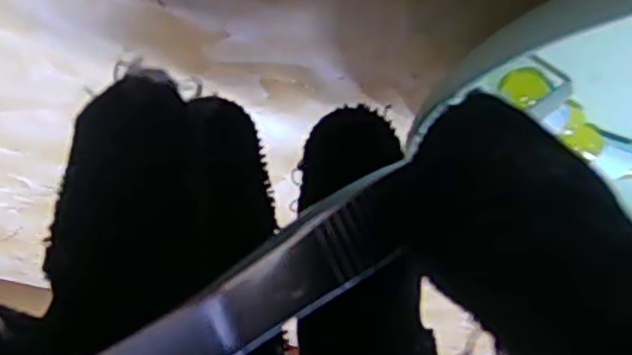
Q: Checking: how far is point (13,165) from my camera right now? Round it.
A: ~21 cm
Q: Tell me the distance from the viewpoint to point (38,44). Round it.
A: ~14 cm
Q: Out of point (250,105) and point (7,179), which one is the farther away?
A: point (7,179)
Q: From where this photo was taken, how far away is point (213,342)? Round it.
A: ~7 cm
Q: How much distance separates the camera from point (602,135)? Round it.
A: ~15 cm
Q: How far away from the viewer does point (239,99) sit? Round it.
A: ~16 cm
